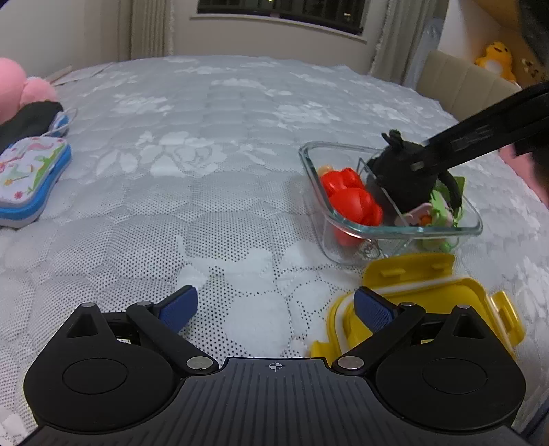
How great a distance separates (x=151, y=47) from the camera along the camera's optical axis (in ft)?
4.596

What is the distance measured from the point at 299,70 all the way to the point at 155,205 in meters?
0.879

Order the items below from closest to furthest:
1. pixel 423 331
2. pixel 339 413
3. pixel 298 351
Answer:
pixel 339 413
pixel 423 331
pixel 298 351

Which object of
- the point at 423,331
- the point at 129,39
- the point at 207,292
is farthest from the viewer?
the point at 129,39

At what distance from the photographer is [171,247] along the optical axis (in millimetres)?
200

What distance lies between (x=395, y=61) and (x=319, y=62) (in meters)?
0.667

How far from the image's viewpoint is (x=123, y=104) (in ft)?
1.418

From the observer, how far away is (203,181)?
26.8cm

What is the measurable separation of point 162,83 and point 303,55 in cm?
163.2

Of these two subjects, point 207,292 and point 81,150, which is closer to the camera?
point 207,292

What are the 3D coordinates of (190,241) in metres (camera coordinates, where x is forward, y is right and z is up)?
(0.208, -0.071, -0.013)

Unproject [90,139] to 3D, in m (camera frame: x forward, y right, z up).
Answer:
(0.315, -0.296, 0.139)

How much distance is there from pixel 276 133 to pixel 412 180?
23.2 cm

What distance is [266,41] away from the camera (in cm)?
162.6

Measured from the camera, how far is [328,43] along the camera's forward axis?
66.05 inches

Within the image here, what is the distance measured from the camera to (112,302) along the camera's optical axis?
6.13 inches

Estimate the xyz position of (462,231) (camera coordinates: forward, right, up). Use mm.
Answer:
(195, 177, -4)

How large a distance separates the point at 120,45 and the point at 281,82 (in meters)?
1.634

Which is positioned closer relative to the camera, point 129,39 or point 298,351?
point 298,351

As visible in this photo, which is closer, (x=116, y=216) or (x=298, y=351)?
(x=298, y=351)

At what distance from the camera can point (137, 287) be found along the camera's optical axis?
0.169 meters

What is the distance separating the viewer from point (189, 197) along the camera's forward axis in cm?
24.8

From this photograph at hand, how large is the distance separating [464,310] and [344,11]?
2.404 metres
